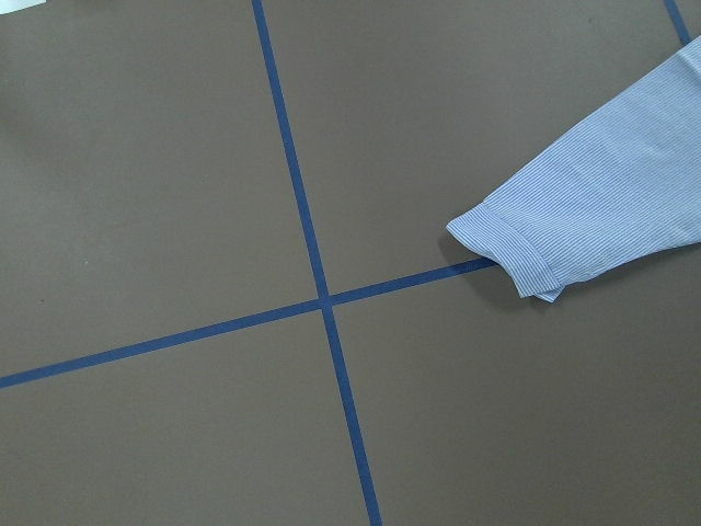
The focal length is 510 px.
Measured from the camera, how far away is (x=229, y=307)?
47.4 cm

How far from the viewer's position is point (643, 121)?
1.569 ft

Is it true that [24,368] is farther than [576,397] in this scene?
Yes

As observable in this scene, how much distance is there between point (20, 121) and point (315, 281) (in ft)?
1.166

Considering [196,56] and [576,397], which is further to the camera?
[196,56]

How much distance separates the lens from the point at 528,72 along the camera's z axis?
1.629 feet

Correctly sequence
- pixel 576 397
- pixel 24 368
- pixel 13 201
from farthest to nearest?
pixel 13 201
pixel 24 368
pixel 576 397

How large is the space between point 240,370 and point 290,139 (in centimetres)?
22.6

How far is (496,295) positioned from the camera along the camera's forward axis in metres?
0.459

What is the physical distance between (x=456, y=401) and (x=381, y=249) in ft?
0.495

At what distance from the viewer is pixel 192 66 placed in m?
0.524

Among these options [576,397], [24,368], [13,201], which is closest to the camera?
[576,397]

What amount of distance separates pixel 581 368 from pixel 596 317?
0.048 m

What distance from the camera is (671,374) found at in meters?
0.435

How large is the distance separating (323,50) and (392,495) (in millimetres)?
426

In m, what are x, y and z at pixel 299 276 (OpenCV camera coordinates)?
(-0.048, 0.010, 0.474)

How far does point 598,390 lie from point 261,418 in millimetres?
294

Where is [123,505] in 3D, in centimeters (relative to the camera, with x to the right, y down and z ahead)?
(-20.1, 21.1, 44.8)

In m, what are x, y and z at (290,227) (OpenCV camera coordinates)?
(-0.057, -0.037, 0.484)

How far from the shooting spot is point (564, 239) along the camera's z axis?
1.443 feet

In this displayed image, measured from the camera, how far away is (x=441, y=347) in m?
0.453

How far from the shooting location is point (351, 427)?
1.464ft

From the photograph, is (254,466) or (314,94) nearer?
(254,466)
